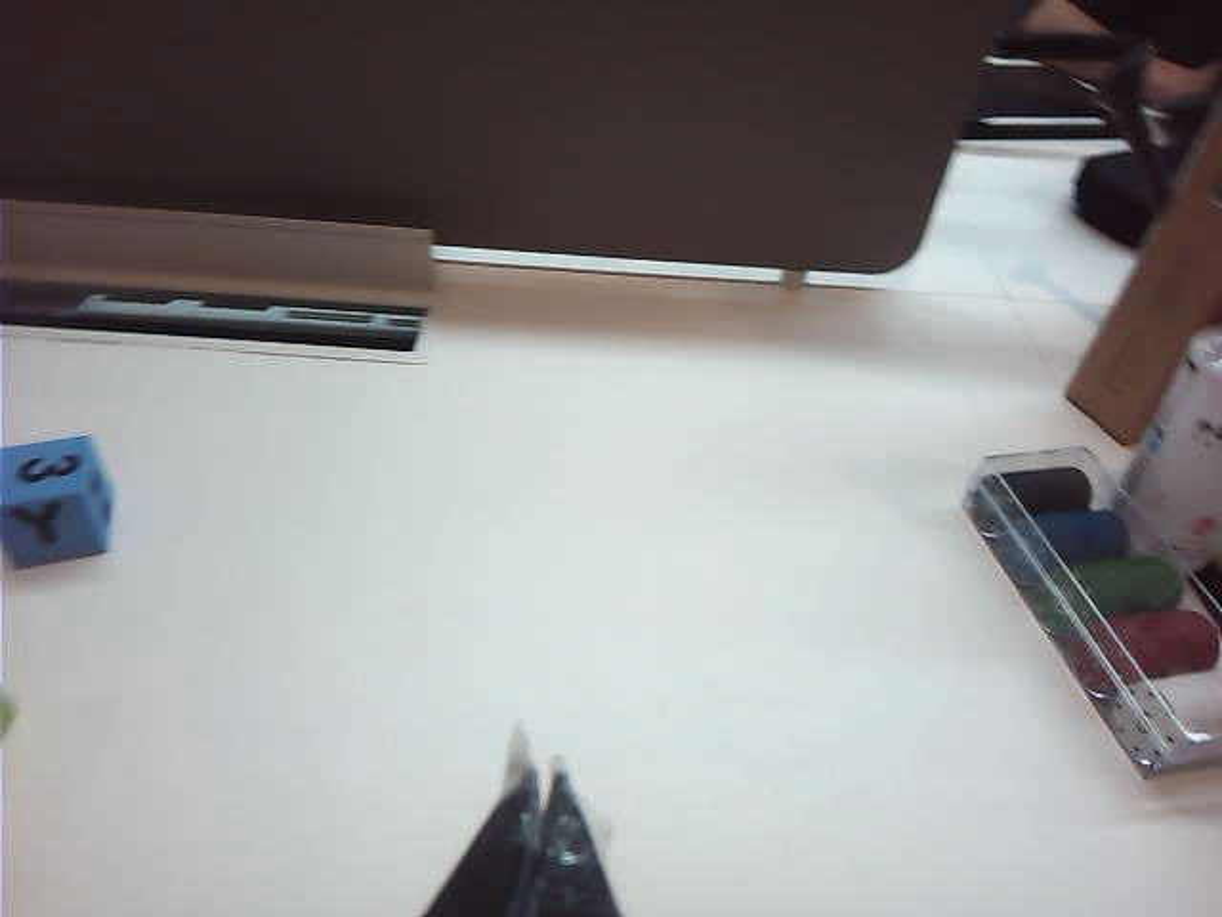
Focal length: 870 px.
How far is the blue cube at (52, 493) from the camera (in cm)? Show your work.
Actual size ≈ 7.0 cm
Edges: (44, 442), (63, 561)
Size in pixels = sqrt((63 - 44)^2 + (561 - 442)^2) = 121 px
Distance from the camera = focal length * actual size / size in pixels = 870 * 7.0 / 121 = 50.3 cm
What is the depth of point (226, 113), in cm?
68.0
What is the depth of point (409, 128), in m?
0.685
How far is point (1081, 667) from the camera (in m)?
0.490
